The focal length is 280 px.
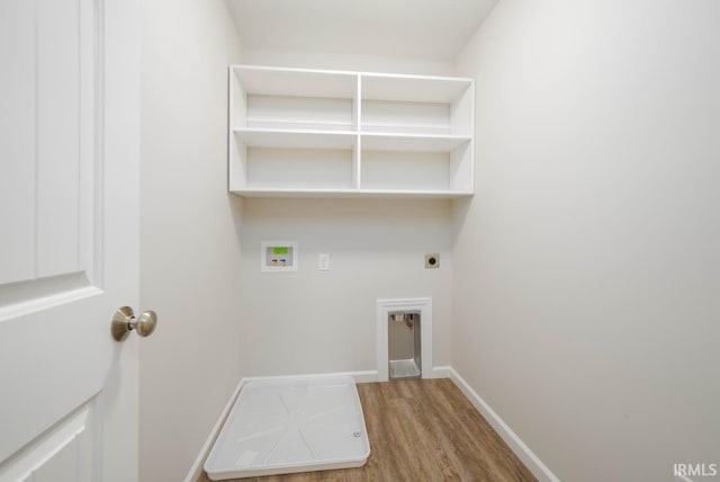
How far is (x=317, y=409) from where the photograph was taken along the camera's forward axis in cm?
178

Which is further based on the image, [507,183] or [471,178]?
[471,178]

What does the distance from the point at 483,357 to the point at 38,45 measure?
2160 millimetres

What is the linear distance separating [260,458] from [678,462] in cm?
163

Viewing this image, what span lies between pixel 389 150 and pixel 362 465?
1.99 m

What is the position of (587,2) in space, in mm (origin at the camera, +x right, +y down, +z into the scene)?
(876, -915, 1060)

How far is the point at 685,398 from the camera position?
793mm

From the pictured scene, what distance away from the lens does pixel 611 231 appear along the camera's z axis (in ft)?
3.23

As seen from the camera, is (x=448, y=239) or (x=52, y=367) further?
(x=448, y=239)

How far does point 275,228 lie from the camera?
6.81ft

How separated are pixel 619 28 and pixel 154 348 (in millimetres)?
1954

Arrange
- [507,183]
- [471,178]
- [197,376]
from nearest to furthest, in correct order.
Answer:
[197,376], [507,183], [471,178]

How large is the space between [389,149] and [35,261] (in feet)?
6.43

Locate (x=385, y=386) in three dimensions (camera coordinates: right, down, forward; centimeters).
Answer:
(19, 111, 209)

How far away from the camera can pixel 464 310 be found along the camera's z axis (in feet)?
6.71

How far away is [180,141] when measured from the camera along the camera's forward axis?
1.12 metres

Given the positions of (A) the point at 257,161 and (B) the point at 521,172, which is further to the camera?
(A) the point at 257,161

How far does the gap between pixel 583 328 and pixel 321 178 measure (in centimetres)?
173

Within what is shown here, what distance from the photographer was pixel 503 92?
158cm

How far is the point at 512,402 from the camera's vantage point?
4.93ft

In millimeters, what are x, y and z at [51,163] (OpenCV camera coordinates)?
(-505, -126, 451)

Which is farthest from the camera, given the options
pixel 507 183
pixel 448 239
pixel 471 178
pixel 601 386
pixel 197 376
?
pixel 448 239

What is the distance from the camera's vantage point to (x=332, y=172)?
6.80ft
